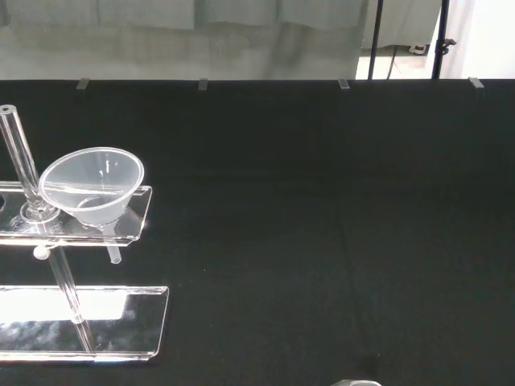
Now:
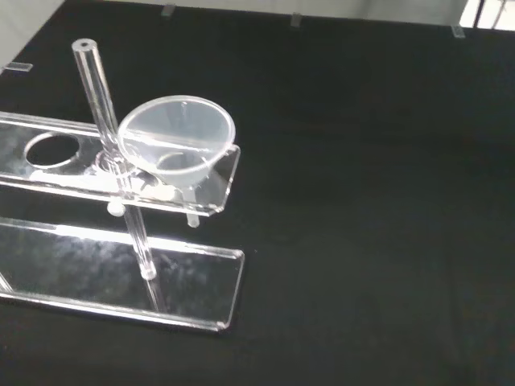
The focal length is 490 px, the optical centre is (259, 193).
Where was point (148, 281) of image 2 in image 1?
[78, 325]
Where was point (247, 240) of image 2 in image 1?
[172, 276]
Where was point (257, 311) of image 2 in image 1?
[183, 338]
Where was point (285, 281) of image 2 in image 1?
[208, 309]
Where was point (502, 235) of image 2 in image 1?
[390, 247]
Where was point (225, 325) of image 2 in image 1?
[154, 353]
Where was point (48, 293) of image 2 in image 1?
out of view
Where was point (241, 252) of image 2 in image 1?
[165, 288]
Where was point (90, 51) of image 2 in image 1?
[11, 113]
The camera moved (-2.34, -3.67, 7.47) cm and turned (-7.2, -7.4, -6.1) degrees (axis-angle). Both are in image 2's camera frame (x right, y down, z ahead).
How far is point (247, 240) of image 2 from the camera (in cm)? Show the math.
Same point in image 1: (172, 276)
Lens distortion: small
Without the rotation = (172, 276) rotated by (7.2, 7.4, 6.1) degrees = (232, 207)
Shift in y = 207 - 240 = -33 px
Pixels from centre = 207 - 193 = 14 px
Depth = (focal length * move down - pixels from centre * move ahead) / shift = (490 * (-3.67) - 14 * 7.47) / (-33) = (-1798.3 - 104.58) / (-33) = -1902.88 / (-33) = 57.7 cm
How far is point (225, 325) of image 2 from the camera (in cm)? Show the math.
Same point in image 1: (154, 353)
Lens distortion: small
Without the rotation = (154, 353) rotated by (7.2, 7.4, 6.1) degrees = (209, 277)
Shift in y = 277 - 325 = -48 px
Pixels from centre = 277 - 193 = 84 px
Depth = (focal length * move down - pixels from centre * move ahead) / shift = (490 * (-3.67) - 84 * 7.47) / (-48) = (-1798.3 - 627.48) / (-48) = -2425.78 / (-48) = 50.5 cm
